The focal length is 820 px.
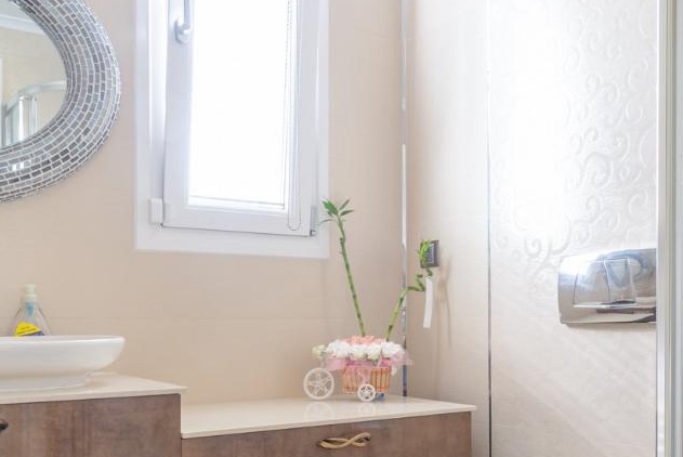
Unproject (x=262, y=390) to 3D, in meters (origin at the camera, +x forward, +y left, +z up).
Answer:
(2.54, 0.23, -0.50)

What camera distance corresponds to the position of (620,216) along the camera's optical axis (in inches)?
78.6

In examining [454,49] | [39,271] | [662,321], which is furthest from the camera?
[454,49]

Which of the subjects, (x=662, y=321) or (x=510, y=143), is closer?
(x=662, y=321)

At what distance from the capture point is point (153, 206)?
2.45 meters

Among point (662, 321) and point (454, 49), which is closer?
point (662, 321)

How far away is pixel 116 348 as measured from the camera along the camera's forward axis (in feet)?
6.29

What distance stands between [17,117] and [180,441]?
0.95 metres

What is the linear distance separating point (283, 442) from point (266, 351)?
1.83 feet

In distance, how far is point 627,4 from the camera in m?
2.05

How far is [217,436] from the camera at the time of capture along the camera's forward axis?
6.41 ft

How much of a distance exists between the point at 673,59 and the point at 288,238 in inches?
63.3

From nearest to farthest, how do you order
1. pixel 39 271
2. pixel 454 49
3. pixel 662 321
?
pixel 662 321 < pixel 39 271 < pixel 454 49

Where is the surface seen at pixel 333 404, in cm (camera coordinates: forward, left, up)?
(240, 2, -52)

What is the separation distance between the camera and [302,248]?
105 inches

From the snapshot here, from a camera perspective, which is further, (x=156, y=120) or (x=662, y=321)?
(x=156, y=120)

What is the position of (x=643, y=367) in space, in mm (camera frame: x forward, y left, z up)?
(1897, -733, -335)

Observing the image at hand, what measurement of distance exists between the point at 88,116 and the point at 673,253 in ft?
5.47

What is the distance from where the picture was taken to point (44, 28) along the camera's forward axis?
2.35 m

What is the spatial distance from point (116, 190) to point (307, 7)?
2.78 feet

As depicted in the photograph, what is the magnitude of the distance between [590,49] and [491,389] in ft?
3.29

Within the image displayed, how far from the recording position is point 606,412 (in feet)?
6.51

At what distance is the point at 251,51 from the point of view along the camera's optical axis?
8.76 feet
